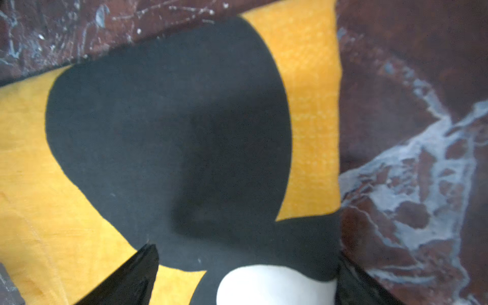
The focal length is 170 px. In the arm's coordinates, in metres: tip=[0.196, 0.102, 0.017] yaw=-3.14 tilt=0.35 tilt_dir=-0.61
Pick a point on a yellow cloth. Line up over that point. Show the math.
Yellow cloth: at (63, 249)
Where the gripper would land: (247, 232)
Gap right in the picture ~ -0.160 m
Gap up in the picture ~ -0.041 m
Picture right, in the arm's axes = (cos(yaw), sin(yaw)) = (cos(-3.14), sin(-3.14)) = (-1.000, -0.002)
Picture up, in the arm's axes = (-sin(yaw), cos(yaw)) = (0.002, -1.000)
Move = gap right * picture right + gap up * picture up = -0.160 * (-1.000, -0.002) + (-0.041) * (0.002, -1.000) = (0.160, 0.041) m
New position = tip + move = (0.196, 0.102) + (0.160, 0.041) = (0.356, 0.143) m
Distance to move = sqrt(0.160**2 + 0.041**2) = 0.165 m
Lined up to begin with (within 0.02 m)? 0.165 >= 0.02, so no
